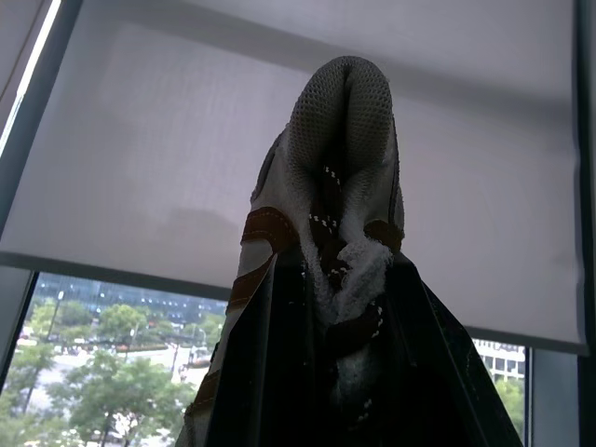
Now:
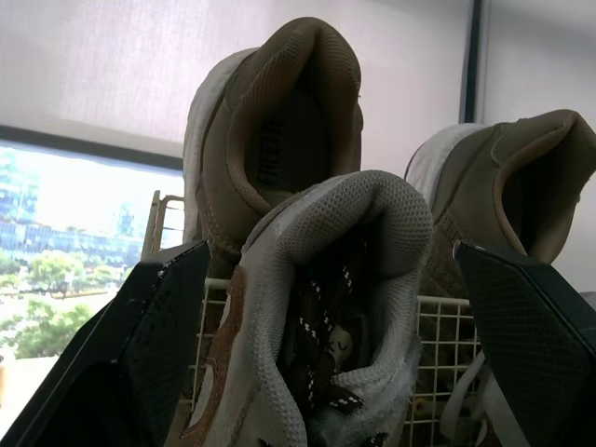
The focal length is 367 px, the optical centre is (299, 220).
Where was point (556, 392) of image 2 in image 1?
on the gripper
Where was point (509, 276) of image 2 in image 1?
on the gripper
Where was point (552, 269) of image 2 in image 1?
on the gripper
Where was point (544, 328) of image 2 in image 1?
on the gripper
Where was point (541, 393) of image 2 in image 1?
on the gripper
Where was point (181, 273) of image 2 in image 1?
on the gripper
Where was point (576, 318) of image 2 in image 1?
on the gripper
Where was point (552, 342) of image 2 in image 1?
on the gripper
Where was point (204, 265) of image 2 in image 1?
on the gripper
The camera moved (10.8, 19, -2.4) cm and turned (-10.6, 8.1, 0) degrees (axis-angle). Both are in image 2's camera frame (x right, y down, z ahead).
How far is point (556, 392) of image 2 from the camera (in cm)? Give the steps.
Same point in image 1: it moves with the camera, so can't triangulate
Depth by eye ~ 6.4 cm
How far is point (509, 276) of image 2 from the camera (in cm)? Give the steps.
Same point in image 1: it moves with the camera, so can't triangulate
Depth by eye ~ 7.8 cm
